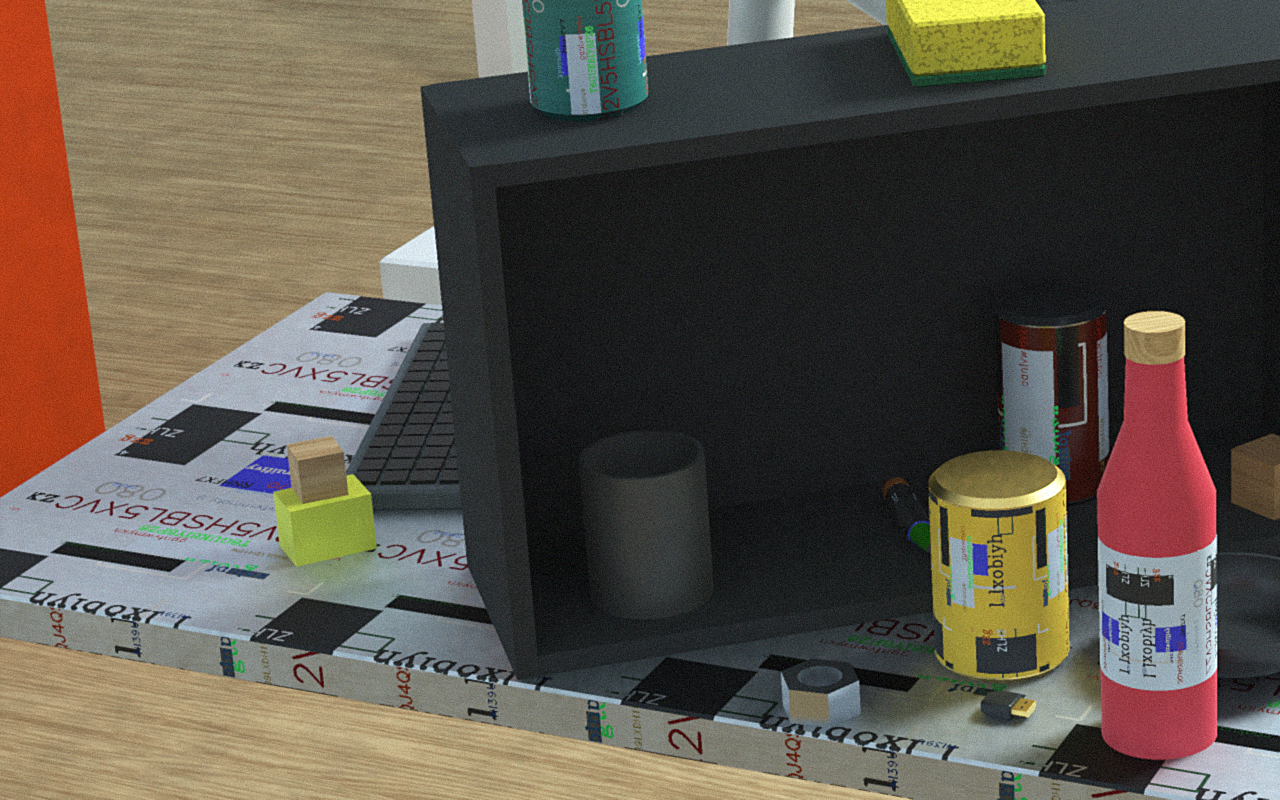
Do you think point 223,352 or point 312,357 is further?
point 223,352

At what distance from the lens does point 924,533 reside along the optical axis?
1915mm

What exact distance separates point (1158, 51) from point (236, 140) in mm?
3260

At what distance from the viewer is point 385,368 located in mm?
2299

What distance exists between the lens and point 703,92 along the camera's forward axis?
1.820m

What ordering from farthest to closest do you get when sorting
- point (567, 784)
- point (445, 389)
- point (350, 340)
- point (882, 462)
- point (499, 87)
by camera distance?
1. point (567, 784)
2. point (350, 340)
3. point (445, 389)
4. point (882, 462)
5. point (499, 87)

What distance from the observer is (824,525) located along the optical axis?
196.8 cm

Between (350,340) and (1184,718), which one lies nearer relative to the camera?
(1184,718)

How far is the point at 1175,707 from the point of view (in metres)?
1.685

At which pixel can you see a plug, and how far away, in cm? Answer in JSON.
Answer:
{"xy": [1006, 705], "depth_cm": 174.4}

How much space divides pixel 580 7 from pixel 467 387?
23.8cm

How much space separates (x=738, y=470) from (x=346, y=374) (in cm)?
40.2

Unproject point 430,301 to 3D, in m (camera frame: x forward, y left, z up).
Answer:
(3.176, 0.203, 0.095)

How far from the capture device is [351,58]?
17.526 ft

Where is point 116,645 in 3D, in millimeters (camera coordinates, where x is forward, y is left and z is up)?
(1958, 313, -147)

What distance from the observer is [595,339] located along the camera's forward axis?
6.387ft

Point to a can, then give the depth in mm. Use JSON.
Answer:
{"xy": [1055, 381], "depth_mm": 1933}

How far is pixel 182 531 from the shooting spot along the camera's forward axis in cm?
205.8

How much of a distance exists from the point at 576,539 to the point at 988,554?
0.313 m
